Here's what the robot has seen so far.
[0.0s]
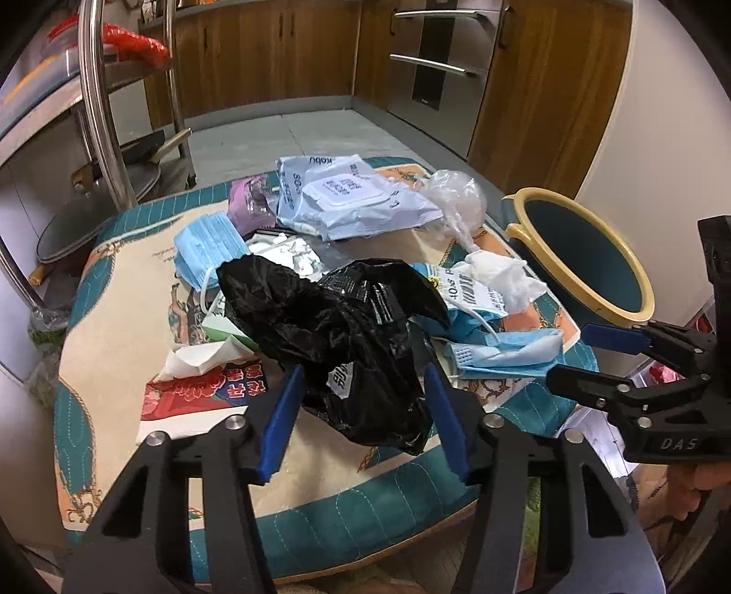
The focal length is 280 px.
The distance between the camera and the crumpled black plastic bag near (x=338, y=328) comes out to 11.9 cm.
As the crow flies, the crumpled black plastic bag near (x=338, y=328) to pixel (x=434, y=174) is 21.8 cm.
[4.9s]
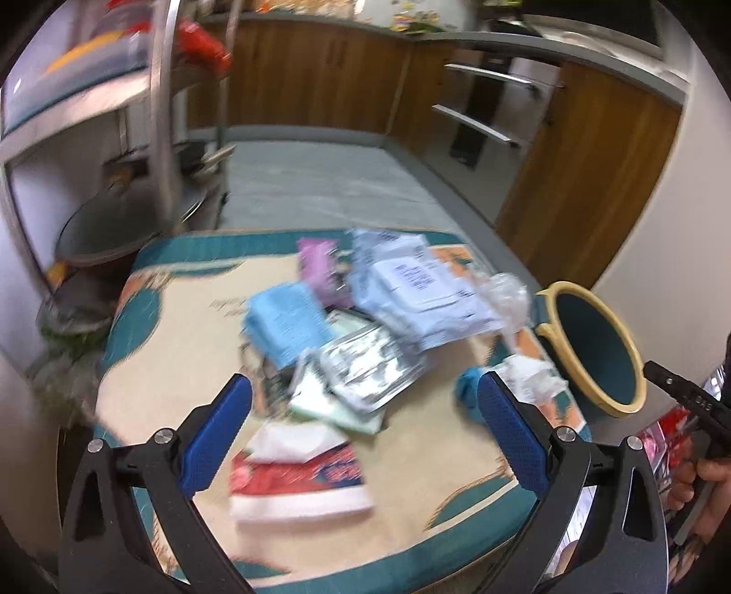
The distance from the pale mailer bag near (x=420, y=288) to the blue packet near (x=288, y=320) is 13.5 cm.
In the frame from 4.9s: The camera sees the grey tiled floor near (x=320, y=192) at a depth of 99.2 cm.
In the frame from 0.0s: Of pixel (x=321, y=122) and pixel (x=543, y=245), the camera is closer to pixel (x=543, y=245).
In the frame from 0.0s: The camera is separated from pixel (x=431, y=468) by 14.5 cm.
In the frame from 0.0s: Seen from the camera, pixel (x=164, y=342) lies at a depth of 18.6 cm.
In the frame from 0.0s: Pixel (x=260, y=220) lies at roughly 24.3 cm from the camera.
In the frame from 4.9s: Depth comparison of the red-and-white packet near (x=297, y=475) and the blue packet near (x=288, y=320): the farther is the blue packet.
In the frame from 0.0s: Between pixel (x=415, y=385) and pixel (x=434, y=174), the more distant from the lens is pixel (x=434, y=174).
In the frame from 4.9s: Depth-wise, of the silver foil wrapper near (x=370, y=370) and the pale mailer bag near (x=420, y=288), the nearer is the silver foil wrapper.
